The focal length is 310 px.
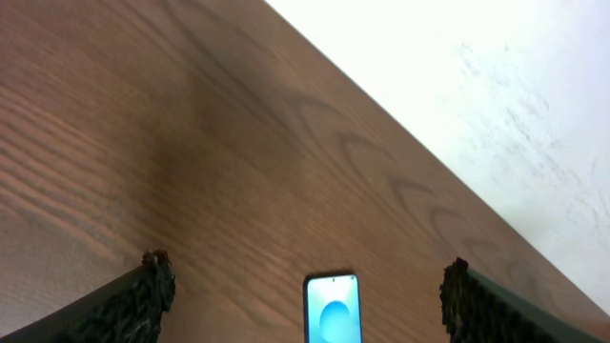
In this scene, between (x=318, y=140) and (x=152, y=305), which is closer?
(x=152, y=305)

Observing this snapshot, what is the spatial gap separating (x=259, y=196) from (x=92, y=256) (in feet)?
0.525

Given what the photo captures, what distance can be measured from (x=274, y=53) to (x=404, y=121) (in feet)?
0.774

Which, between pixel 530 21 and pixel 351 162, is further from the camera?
pixel 351 162

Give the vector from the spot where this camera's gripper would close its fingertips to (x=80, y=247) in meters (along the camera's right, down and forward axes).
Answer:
(-0.183, 0.027, 0.153)

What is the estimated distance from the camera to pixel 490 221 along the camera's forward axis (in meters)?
0.593

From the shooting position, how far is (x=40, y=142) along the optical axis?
0.250 m

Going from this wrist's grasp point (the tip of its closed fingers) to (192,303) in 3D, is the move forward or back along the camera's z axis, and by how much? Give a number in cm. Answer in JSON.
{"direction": "forward", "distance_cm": 18.8}

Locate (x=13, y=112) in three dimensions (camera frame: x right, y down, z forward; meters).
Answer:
(-0.234, -0.047, 0.245)

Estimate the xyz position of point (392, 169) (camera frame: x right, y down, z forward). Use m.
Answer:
(0.129, -0.004, 0.473)

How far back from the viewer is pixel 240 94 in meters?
0.361

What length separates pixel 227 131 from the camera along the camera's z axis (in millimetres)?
342

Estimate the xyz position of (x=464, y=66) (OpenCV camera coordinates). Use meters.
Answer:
(0.199, -0.134, 0.390)

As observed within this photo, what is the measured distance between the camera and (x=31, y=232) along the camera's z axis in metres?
0.235

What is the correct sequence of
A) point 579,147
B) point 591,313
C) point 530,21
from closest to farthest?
1. point 530,21
2. point 579,147
3. point 591,313

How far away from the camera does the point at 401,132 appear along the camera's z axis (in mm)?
507

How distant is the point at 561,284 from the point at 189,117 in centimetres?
86.2

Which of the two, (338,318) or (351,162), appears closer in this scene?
(338,318)

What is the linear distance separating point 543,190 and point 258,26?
52.5 centimetres

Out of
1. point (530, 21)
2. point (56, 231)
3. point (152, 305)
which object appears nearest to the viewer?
point (152, 305)

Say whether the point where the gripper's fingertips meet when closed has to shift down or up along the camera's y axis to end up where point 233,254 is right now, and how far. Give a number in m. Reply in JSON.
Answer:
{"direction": "down", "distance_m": 0.050}

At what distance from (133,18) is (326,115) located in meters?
0.246

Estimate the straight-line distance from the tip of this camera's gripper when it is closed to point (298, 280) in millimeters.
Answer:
267

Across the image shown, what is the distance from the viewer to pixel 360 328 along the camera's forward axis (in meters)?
0.370

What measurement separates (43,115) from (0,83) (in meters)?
0.036

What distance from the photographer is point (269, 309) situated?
12.66 inches

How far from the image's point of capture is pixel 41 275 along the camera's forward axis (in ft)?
0.760
